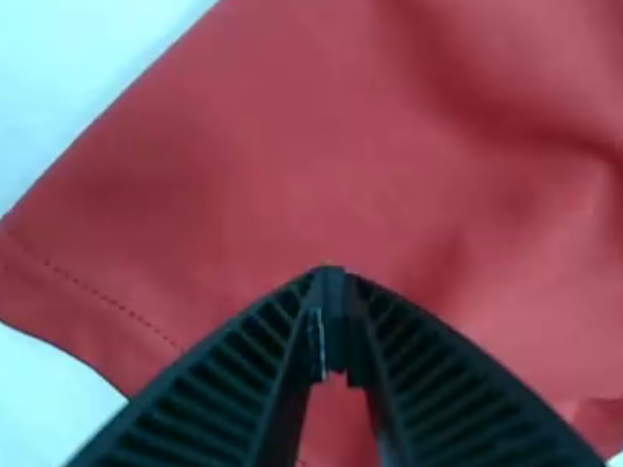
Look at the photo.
<question>Please compute the straight-line distance between the surface at (112, 29) and the surface at (61, 175). Answer in centimetres.</question>
<answer>3.8 centimeters</answer>
<question>From where this photo was taken, how far away is the surface at (434, 69) (centimetres)?</question>
<answer>16.1 centimeters</answer>
<question>Depth to the surface at (355, 161), please. Answer in centimetres.</question>
<answer>17.3 centimeters</answer>
<question>Looking at this photo, would you say the surface at (61, 175) is nearer to the camera than the surface at (509, 450)? Reply YES or NO.</question>
<answer>NO</answer>
<question>What depth would a depth sensor at the camera report for the surface at (585, 154) (centimetres)?</question>
<answer>16.4 centimeters</answer>
<question>Find the distance between the surface at (402, 235) and the camera. Answer in centimetres.</question>
<answer>17.8 centimeters</answer>
<question>Estimate how far from the lens the surface at (112, 29) is. Answer in centimetres.</question>
<answer>17.1 centimeters</answer>
